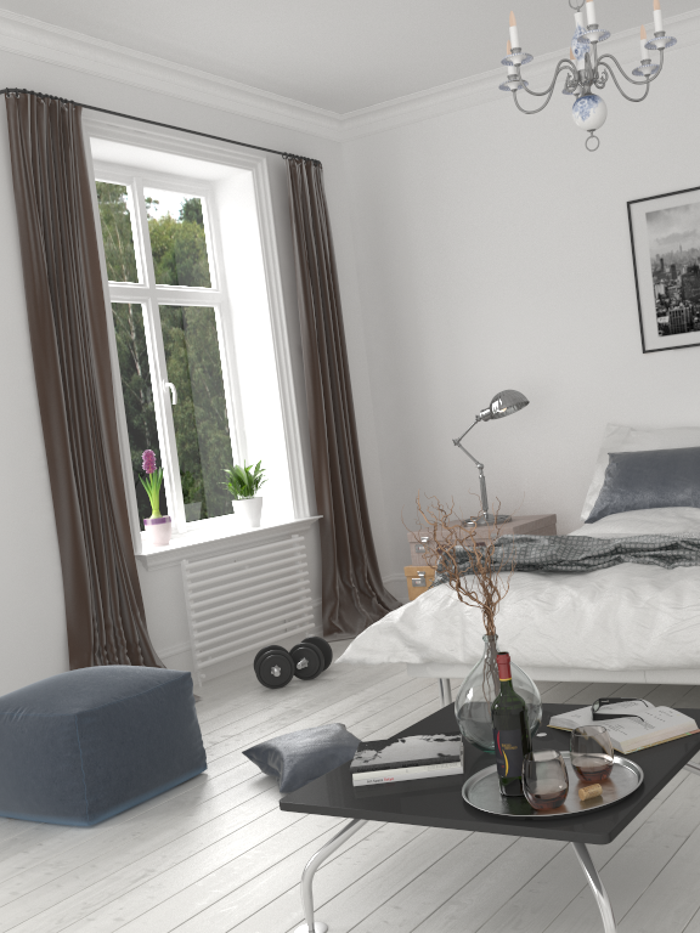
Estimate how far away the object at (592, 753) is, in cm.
235.7
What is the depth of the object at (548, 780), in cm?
222.6
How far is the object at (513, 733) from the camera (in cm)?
232.8
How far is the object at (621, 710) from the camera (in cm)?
268.9
